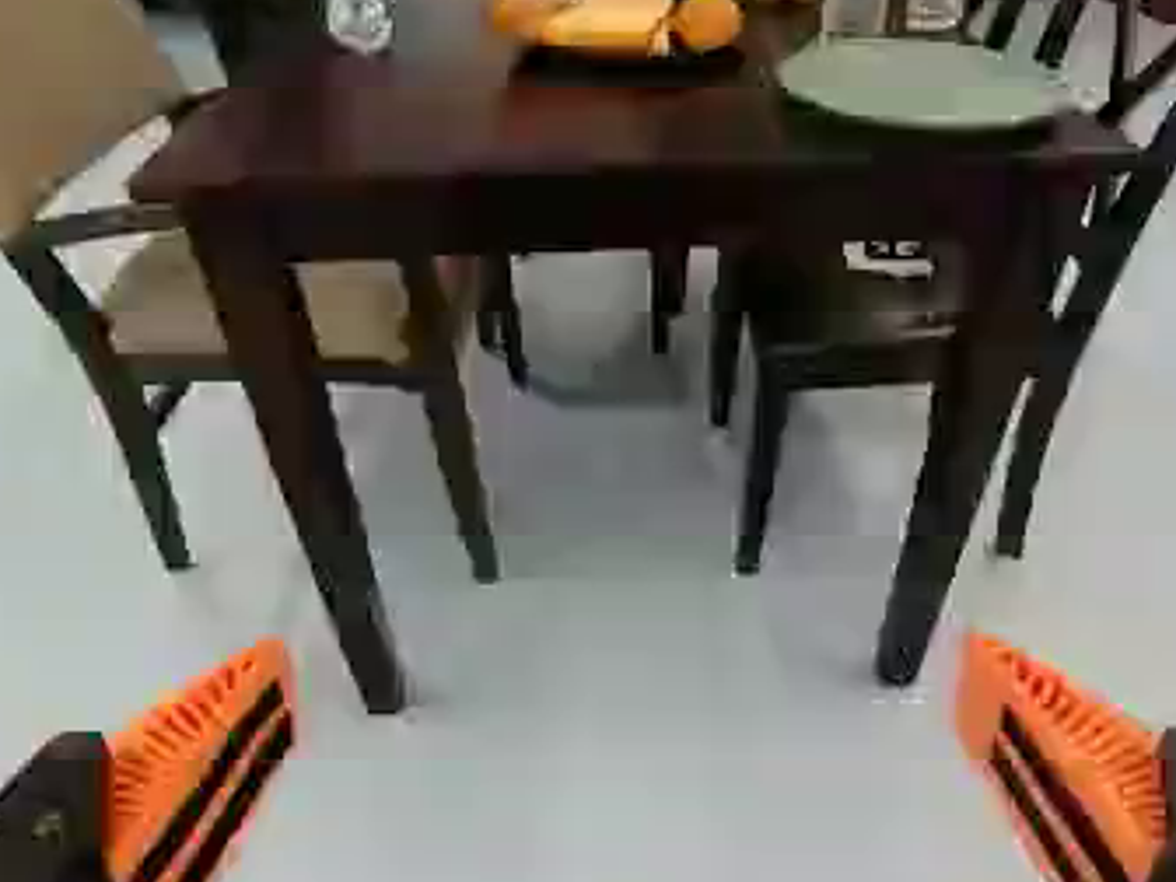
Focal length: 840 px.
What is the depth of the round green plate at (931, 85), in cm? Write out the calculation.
Physical span ≈ 25.1 cm
Endpoints: (782, 85), (1065, 85)
Apparent span = 1065 - 782 = 283 px
Distance = focal length · physical span / apparent span = 840 · 25.1 / 283 = 74.5 cm
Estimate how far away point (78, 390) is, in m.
1.595
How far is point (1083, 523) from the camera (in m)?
1.327
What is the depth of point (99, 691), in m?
1.098
